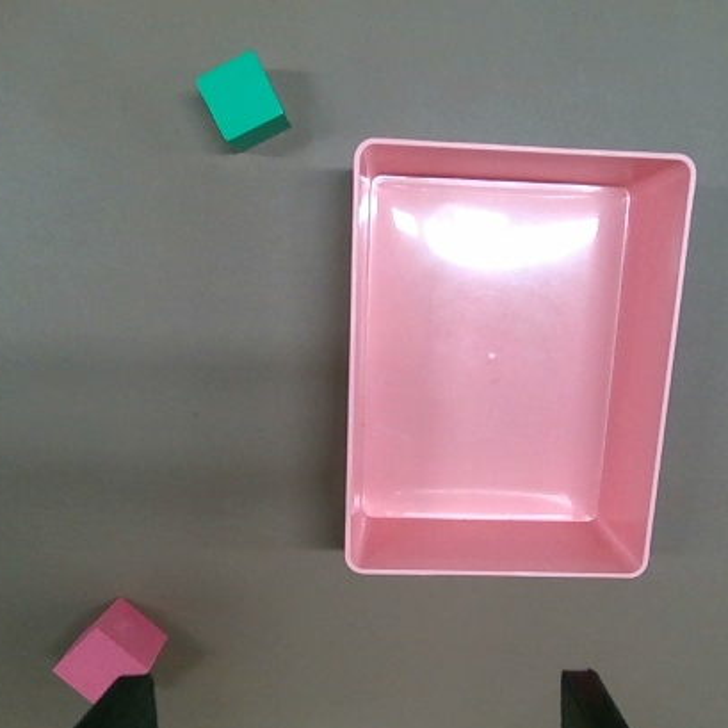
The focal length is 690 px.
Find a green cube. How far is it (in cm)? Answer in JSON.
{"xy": [241, 97], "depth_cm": 50.6}
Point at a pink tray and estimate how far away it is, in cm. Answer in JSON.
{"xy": [517, 271], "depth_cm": 58.9}
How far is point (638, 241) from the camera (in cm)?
56.7
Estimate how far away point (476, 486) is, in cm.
63.4
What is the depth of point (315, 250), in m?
0.580
